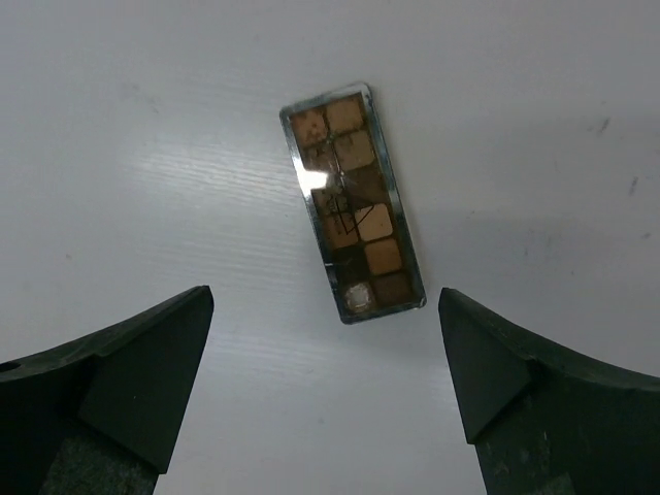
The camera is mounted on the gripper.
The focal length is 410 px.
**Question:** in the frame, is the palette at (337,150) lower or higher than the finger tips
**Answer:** higher

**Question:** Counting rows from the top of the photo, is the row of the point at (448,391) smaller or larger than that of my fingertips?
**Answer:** larger

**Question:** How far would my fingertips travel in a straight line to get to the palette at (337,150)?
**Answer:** approx. 0.106 m

